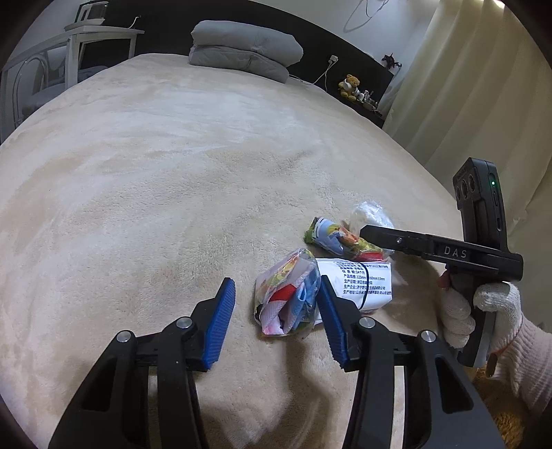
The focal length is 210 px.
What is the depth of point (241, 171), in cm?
20.9
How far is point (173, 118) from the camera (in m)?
0.258
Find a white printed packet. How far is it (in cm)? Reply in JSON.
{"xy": [365, 283], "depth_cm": 13.4}
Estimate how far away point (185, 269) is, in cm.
12.1
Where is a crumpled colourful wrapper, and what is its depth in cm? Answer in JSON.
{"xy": [286, 293], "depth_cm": 10.7}
